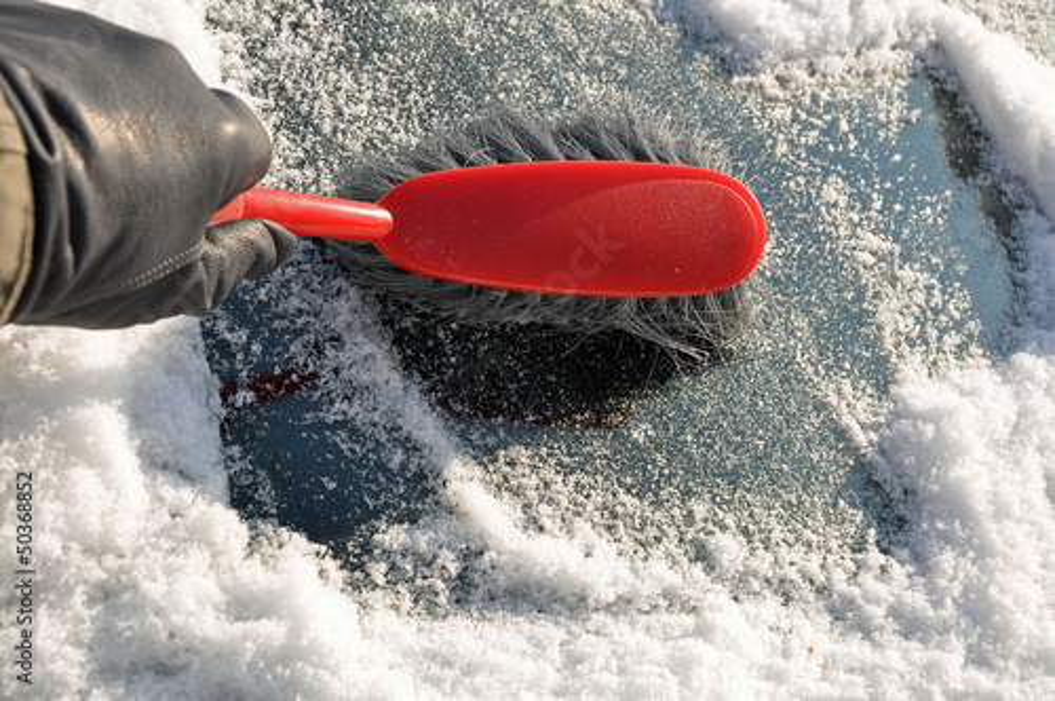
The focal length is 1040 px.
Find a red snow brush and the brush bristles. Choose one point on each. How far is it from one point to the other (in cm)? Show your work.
Red snow brush: pixel (547, 224), depth ≈ 43.7 cm
Brush bristles: pixel (545, 309), depth ≈ 44.7 cm
Offset across the image ≈ 3.5 cm
Depth offset = 44.7 - 43.7 = 1.0 cm
Straight-line distance = √(offset across the image² + depth offset²) = √(3.5² + 1.0²) = 3.6 cm
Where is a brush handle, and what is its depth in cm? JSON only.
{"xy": [309, 214], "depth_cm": 41.0}
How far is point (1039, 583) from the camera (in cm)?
45.6
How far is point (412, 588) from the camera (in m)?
0.440
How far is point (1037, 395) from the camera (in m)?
0.477
